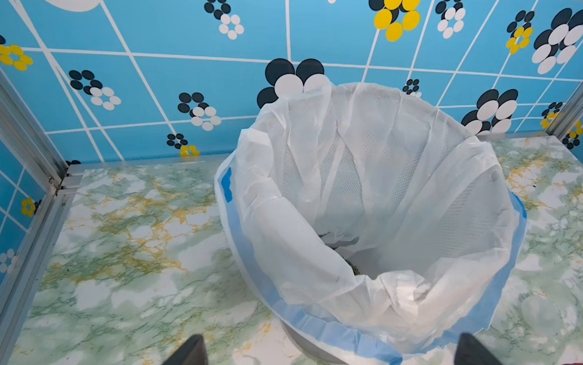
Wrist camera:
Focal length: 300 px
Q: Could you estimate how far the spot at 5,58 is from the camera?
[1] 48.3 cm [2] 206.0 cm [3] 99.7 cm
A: [1]
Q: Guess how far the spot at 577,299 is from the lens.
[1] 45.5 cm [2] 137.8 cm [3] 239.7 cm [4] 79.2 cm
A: [1]
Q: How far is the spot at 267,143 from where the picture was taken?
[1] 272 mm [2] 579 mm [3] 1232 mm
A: [1]
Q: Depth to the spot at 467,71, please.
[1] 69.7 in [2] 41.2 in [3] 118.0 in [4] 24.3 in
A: [4]
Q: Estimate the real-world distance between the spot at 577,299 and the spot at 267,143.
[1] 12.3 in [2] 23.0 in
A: [2]
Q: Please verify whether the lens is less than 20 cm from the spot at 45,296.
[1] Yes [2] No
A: [2]
